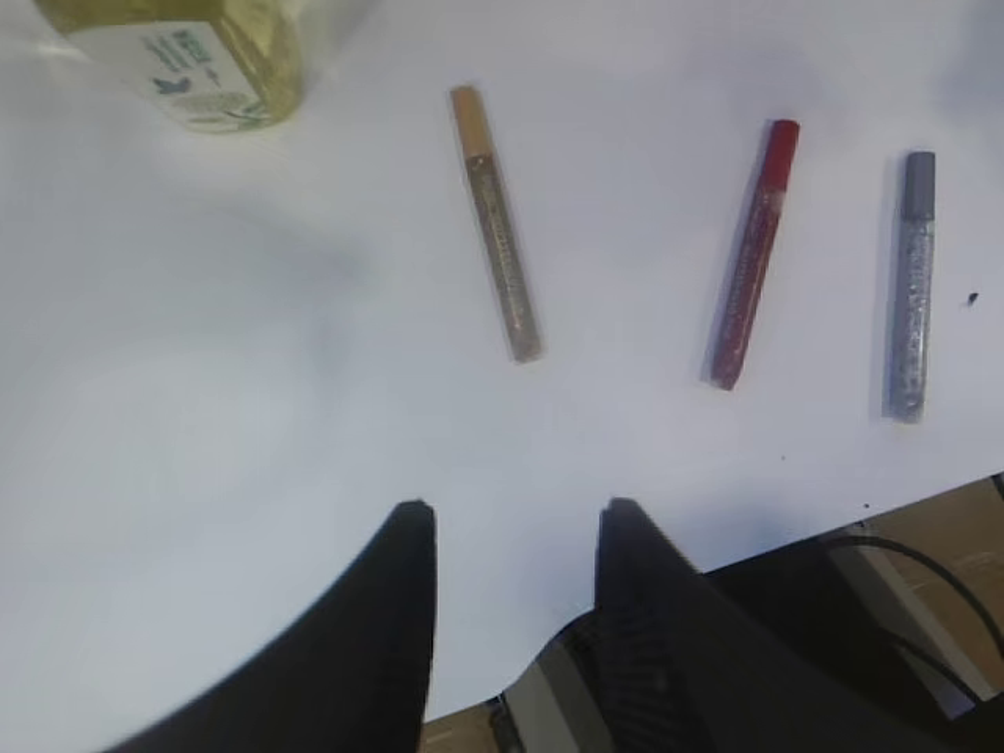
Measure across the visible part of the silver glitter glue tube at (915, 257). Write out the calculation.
Actual span ≈ 12.7 cm
Opposite edges: (904, 421), (922, 153)
Apparent span = √((922 − 904)² + (421 − 153)²) = 269 px
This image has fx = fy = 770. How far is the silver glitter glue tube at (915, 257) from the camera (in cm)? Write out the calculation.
Distance = focal length × actual span ÷ apparent span = 770 × 12.7 ÷ 269 = 36.4 cm
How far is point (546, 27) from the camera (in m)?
0.36
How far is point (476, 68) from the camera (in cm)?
36.2
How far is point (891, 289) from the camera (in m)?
0.38
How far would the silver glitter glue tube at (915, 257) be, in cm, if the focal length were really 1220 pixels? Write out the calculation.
Distance = focal length × actual span ÷ apparent span = 1220 × 12.7 ÷ 269 = 57.6 cm
